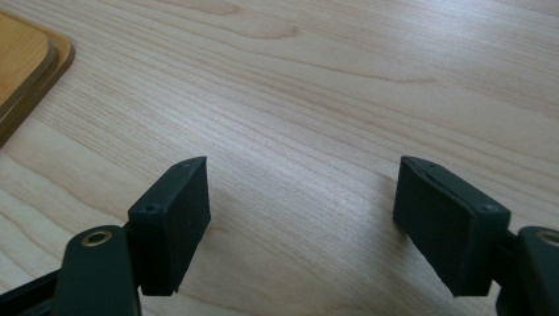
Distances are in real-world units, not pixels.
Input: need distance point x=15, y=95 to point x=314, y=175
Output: 13.2 centimeters.
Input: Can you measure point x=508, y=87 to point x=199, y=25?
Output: 14.2 centimeters.
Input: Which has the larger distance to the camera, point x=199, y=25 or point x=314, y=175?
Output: Point x=199, y=25.
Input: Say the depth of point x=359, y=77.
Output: 12.5 centimeters.
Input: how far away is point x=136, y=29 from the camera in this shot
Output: 14.4 centimeters.
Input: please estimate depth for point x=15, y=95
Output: 12.3 centimeters.
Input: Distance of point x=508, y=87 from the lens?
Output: 11.8 centimeters.
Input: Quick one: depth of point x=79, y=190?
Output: 11.6 centimeters.
